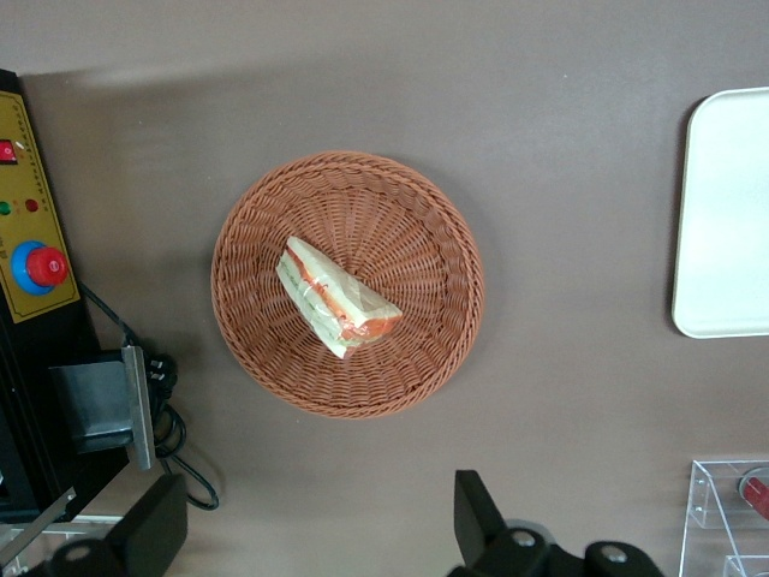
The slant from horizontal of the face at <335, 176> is 61 degrees.
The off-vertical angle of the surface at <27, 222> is 3 degrees.
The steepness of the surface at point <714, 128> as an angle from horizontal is 1 degree.
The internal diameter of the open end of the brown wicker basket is 10.8 inches.
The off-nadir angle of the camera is 15 degrees.
